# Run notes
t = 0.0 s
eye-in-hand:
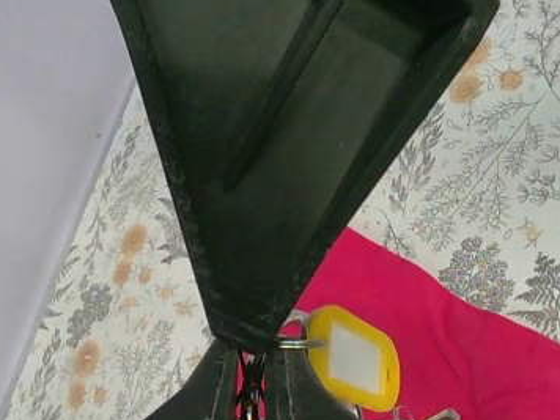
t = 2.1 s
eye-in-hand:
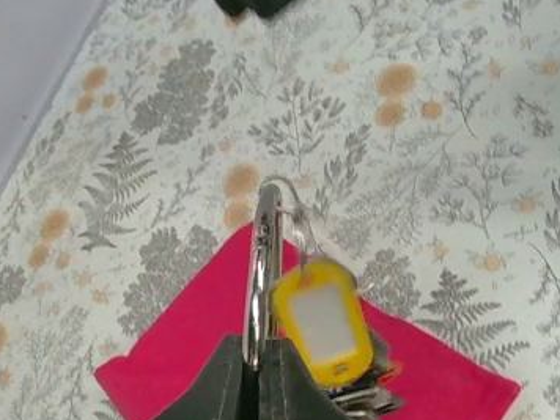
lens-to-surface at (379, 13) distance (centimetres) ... 67
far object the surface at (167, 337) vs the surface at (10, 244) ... surface at (10, 244)
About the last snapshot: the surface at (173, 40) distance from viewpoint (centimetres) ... 78
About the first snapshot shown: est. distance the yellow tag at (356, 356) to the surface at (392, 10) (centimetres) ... 9
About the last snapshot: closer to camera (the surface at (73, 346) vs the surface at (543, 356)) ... surface at (543, 356)
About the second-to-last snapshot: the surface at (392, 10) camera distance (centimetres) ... 11
